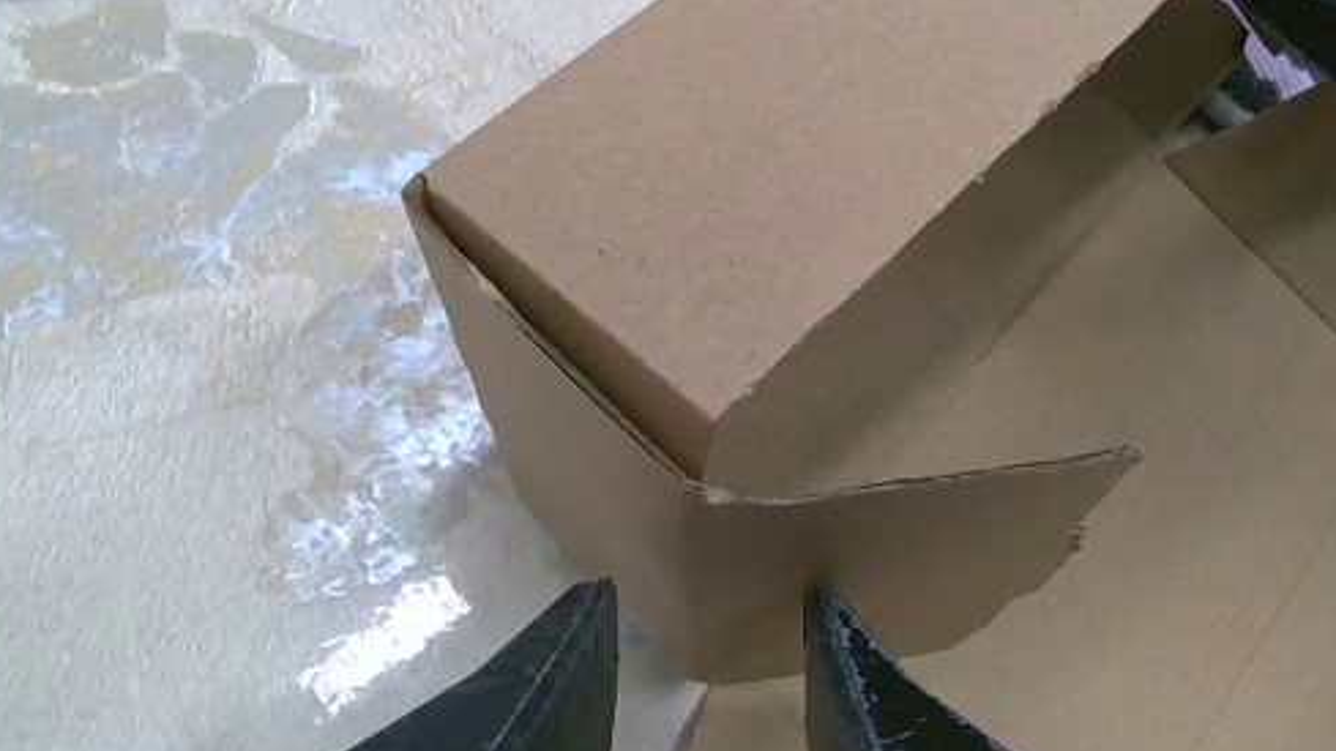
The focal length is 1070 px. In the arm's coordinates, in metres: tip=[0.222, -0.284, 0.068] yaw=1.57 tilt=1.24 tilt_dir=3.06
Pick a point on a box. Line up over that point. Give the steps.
Box: pixel (840, 282)
Going straight down, the gripper lands at: (693, 633)
Offset right in the picture ≈ 0.007 m
Offset up in the picture ≈ 0.031 m
Picture right, in the arm's axes = (cos(yaw), sin(yaw)) = (cos(1.57), sin(1.57)) = (0.001, 1.000)
Picture up, in the arm's axes = (-sin(yaw), cos(yaw)) = (-1.000, 0.001)
Move = offset right × picture right + offset up × picture up = 0.007 × (0.001, 1.000) + 0.031 × (-1.000, 0.001) = (-0.031, 0.007) m
Target = tip + move = (0.222, -0.284) + (-0.031, 0.007) = (0.191, -0.277) m
Length of the move = √((-0.031)² + 0.007²) = 0.032 m
Already lined up (within 0.02 m)? 0.032 ≥ 0.02, so no
